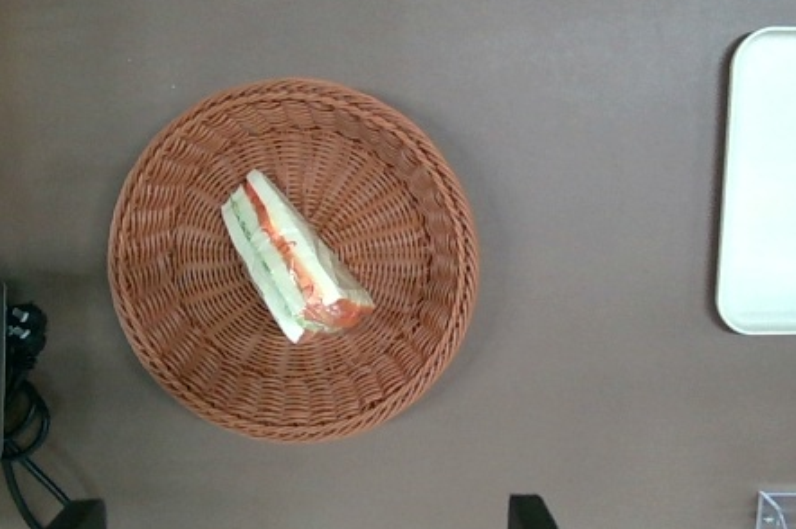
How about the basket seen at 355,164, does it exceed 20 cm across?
yes

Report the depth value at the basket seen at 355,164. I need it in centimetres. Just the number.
58

